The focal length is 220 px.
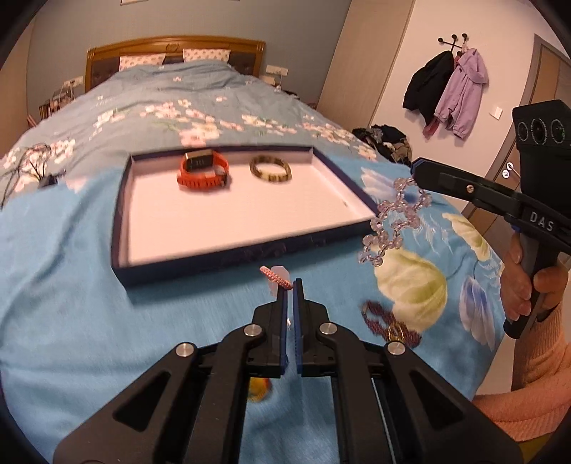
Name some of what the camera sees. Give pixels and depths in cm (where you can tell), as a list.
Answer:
- small pink braided ring (272, 276)
- orange watch (203, 170)
- bed (71, 286)
- shallow dark-blue box (213, 257): 16.5 cm
- mottled olive bangle (270, 169)

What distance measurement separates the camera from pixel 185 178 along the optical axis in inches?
9.32

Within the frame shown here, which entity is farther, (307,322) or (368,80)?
(368,80)

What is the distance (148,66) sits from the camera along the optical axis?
115.0 centimetres

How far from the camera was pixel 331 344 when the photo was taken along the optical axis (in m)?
0.07

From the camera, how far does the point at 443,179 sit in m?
0.11

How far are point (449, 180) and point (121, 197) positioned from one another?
0.938ft

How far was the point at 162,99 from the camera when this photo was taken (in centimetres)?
65.2

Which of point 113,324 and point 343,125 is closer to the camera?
point 113,324

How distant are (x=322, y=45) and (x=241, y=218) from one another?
2705 millimetres

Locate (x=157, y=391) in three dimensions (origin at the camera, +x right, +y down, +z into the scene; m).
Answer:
(-0.041, 0.051, 0.046)

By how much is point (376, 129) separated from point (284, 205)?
1.70m

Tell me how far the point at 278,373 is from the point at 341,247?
192mm

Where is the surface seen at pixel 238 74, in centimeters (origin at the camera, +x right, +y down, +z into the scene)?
(-42.9, -135.7, 153.4)

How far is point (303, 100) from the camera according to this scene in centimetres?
236.7

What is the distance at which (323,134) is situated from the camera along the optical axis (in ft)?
2.73

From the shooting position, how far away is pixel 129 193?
0.696ft
